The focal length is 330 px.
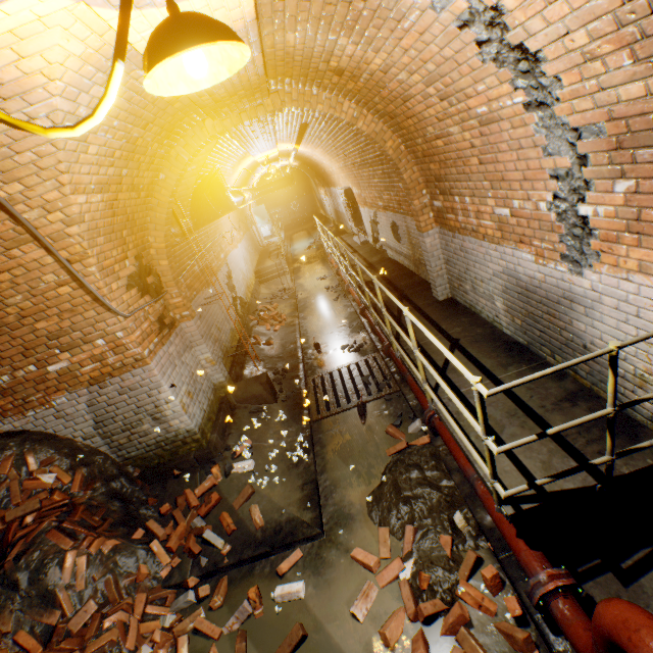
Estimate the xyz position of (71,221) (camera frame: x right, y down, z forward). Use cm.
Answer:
(-239, -98, 306)

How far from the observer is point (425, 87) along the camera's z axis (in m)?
3.09

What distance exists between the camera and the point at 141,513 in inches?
178

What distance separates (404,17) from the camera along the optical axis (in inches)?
90.4

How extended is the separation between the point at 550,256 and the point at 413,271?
179 inches

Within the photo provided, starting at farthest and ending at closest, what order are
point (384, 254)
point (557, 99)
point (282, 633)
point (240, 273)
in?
point (240, 273) > point (384, 254) > point (282, 633) > point (557, 99)

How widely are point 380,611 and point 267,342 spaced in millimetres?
6229

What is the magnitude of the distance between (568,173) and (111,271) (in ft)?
15.1

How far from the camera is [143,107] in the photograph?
305 centimetres

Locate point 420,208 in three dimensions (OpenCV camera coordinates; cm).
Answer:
(151, -188, 521)

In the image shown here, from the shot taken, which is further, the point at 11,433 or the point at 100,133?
the point at 11,433

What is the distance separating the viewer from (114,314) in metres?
3.91

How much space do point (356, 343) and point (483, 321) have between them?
10.6 ft

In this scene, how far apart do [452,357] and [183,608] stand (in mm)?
4127

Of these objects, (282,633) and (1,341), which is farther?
(1,341)

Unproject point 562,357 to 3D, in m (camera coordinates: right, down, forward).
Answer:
(2.49, 0.33, 3.44)

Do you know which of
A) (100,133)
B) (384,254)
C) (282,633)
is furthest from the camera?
(384,254)

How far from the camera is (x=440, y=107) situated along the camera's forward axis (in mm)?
3244

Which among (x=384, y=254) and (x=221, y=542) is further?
(x=384, y=254)

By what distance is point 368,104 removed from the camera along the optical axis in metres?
4.29

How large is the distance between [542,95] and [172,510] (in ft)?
19.8

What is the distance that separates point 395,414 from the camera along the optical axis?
205 inches

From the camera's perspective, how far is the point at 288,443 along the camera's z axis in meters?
5.25
